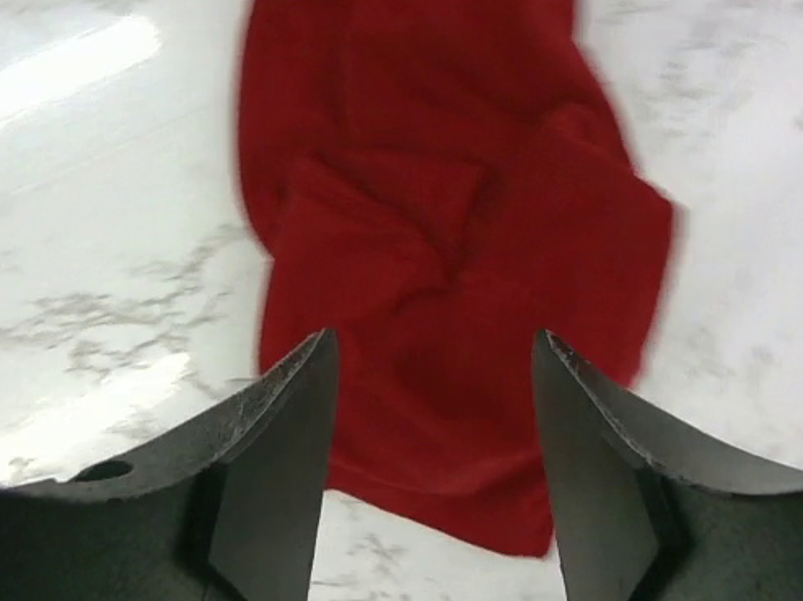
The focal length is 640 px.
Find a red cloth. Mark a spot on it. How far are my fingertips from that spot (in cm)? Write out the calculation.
Where the fingertips would meet: pixel (433, 354), depth ≈ 14.9 cm
Red cloth: pixel (447, 199), depth ≈ 32.2 cm
Forward = object depth − fingertip depth = 32.2 − 14.9 = 17.3 cm
Right of the fingertips ≈ 0.5 cm
Down from the fingertips ≈ -5.4 cm
Total distance = √(forward² + right² + down²) = √(17.3² + 0.5² + (-5.4)²) = 18.1 cm
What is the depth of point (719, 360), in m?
0.401
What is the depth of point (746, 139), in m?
0.395
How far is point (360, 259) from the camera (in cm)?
30.5
